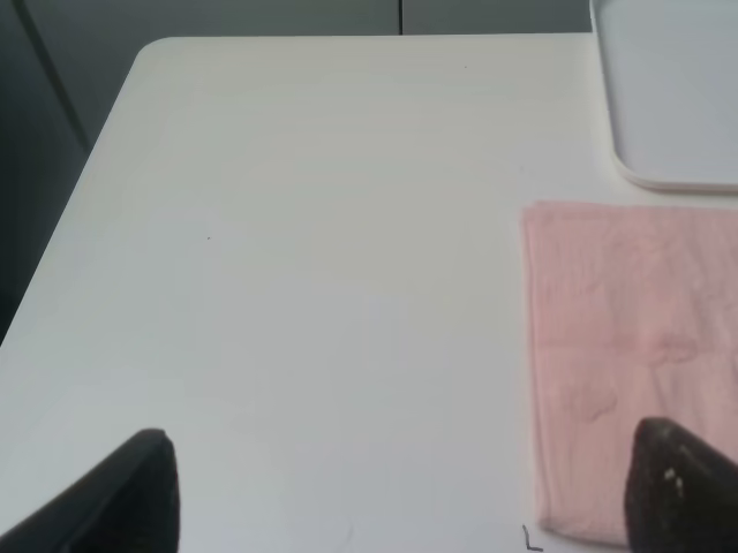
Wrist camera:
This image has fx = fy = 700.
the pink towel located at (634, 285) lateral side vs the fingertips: Right
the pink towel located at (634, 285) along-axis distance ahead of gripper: 32.5 cm
